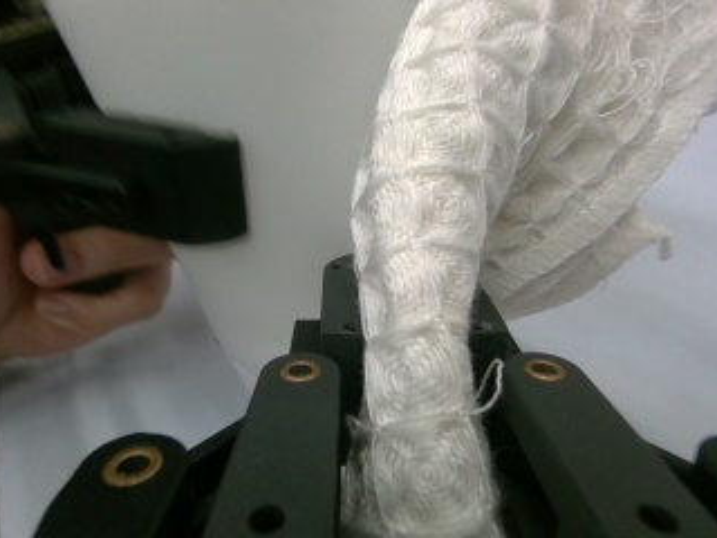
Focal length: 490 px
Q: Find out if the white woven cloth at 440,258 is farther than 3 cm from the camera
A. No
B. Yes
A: B. Yes
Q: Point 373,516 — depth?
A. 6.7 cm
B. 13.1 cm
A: A. 6.7 cm
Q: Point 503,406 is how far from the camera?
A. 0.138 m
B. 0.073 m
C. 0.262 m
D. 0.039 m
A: B. 0.073 m
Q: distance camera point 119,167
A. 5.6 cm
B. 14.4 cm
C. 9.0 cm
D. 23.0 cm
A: C. 9.0 cm
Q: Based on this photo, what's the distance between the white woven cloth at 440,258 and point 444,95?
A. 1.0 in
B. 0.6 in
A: A. 1.0 in
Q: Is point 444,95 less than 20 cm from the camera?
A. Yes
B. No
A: A. Yes
